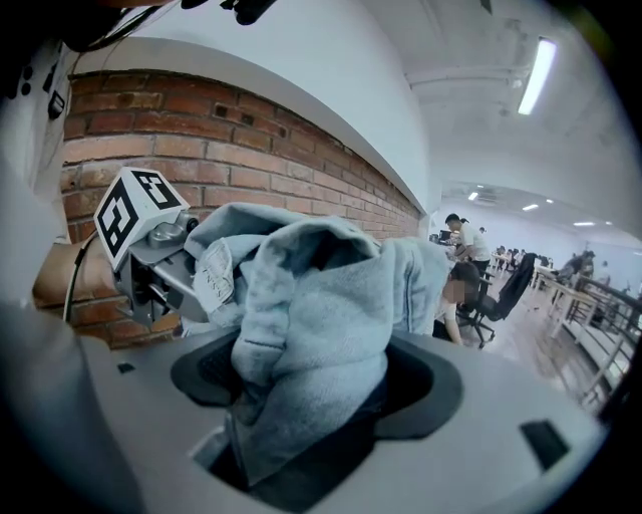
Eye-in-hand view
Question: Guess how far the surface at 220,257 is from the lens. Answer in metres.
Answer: Looks like 0.097 metres.

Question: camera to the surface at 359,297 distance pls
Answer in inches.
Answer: 2.5 inches, roughly.

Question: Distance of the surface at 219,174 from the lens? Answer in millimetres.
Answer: Depth: 306 millimetres.

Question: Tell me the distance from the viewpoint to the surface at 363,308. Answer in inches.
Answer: Depth: 2.5 inches.

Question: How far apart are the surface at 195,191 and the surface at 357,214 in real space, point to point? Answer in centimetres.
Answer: About 71.8 centimetres apart.

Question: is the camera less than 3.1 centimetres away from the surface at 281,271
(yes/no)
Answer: no

